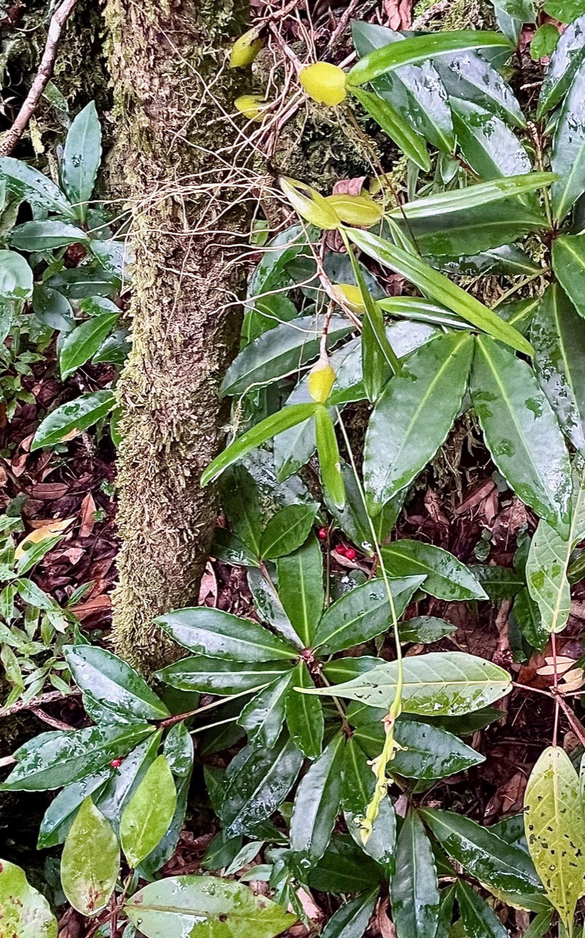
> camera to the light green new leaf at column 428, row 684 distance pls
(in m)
0.438
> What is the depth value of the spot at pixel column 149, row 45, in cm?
39.7
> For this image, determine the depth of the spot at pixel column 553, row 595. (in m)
0.486
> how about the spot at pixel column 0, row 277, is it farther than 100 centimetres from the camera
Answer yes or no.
No
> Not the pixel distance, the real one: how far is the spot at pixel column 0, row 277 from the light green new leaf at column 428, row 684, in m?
0.417
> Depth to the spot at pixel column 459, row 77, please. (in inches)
16.1
